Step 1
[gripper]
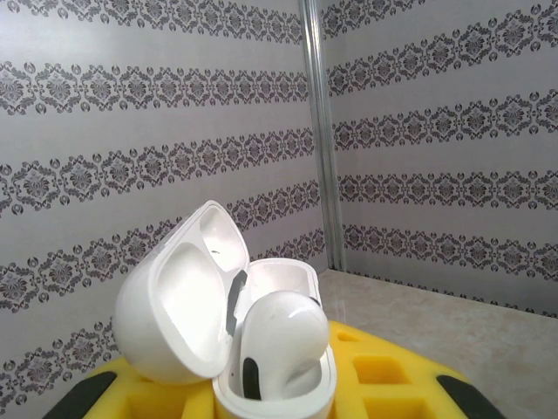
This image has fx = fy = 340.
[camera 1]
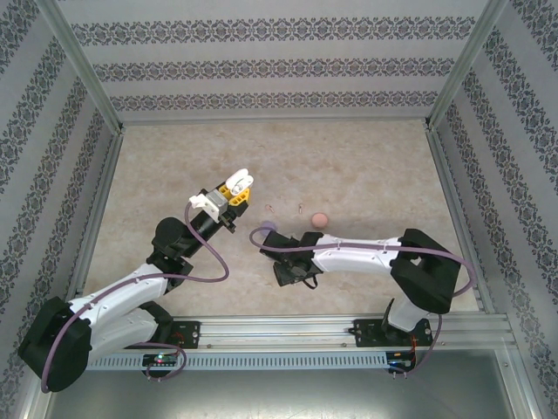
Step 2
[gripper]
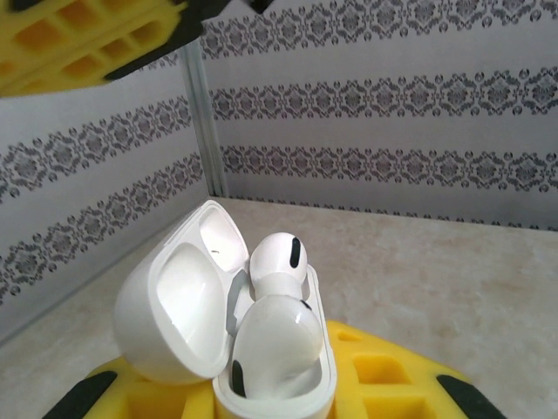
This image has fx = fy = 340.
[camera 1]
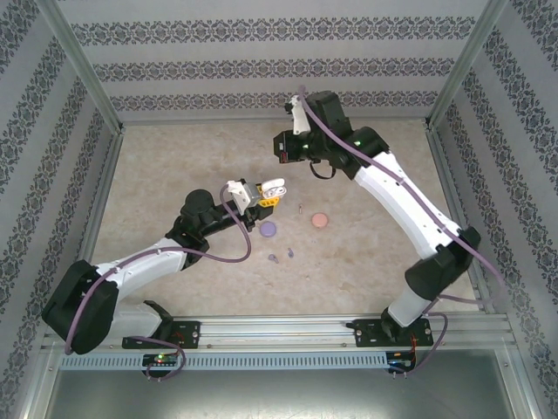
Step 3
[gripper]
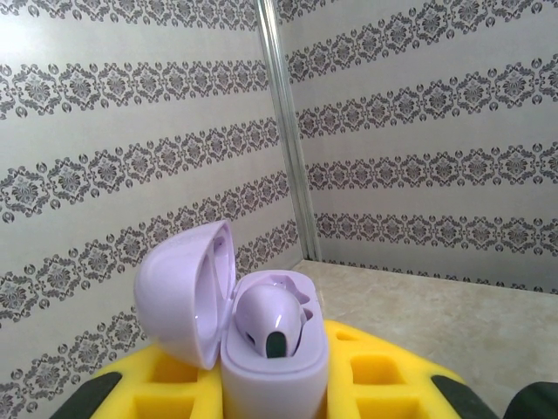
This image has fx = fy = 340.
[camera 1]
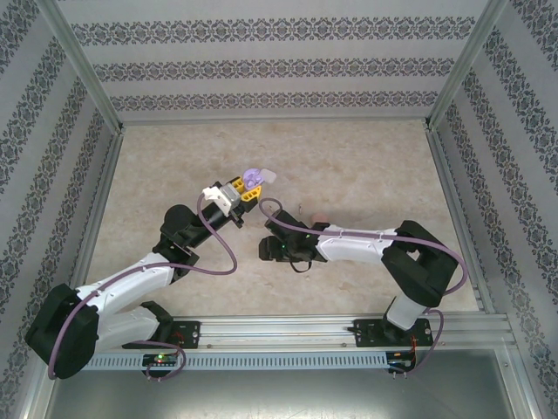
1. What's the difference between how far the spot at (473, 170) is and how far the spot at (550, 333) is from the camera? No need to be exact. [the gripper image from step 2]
0.24 m
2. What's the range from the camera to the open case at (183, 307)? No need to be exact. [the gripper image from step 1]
0.06 m
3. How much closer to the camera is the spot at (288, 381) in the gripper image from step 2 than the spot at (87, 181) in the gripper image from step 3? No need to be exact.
0.48 m
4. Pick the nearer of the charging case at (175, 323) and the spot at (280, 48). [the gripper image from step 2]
the charging case at (175, 323)
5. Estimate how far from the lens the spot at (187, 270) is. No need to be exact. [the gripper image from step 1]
0.07 m
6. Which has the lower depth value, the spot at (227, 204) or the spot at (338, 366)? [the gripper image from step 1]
the spot at (338, 366)
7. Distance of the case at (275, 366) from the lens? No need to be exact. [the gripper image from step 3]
0.06 m
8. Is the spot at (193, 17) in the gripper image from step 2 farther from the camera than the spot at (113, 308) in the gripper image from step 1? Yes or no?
no
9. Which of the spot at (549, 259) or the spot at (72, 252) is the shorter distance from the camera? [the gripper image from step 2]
the spot at (549, 259)
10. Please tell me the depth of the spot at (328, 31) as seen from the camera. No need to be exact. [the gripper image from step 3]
0.73 m
